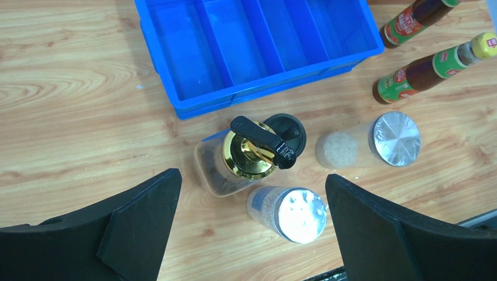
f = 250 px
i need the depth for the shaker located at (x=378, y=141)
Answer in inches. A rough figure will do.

I'd estimate 12 in.

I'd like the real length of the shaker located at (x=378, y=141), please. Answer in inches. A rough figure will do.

around 6 in

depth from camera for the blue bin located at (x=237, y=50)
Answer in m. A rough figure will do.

0.43 m, roughly.

